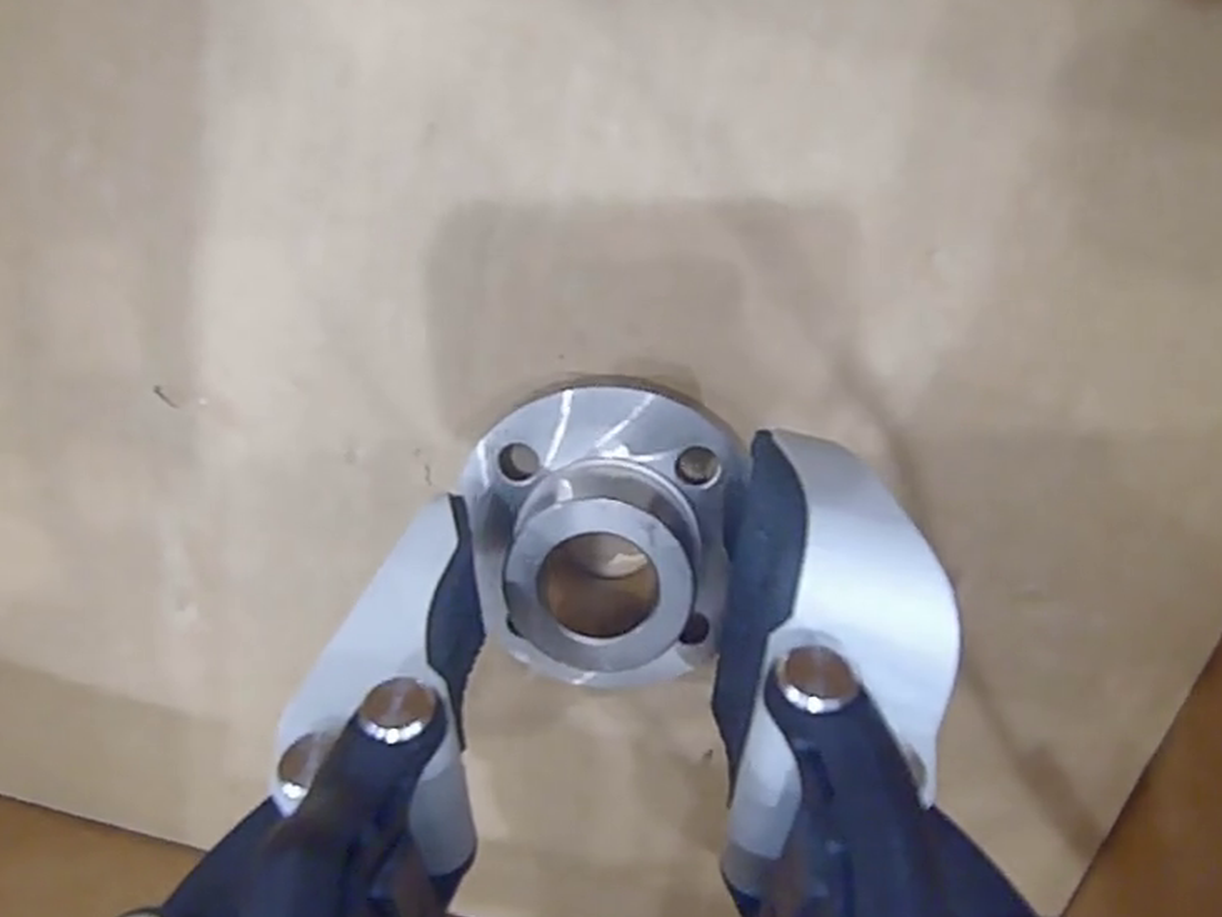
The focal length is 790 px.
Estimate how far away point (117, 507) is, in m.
0.155
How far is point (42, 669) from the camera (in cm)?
17.2
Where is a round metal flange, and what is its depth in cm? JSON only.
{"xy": [594, 494], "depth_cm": 12.1}
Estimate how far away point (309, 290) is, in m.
0.135
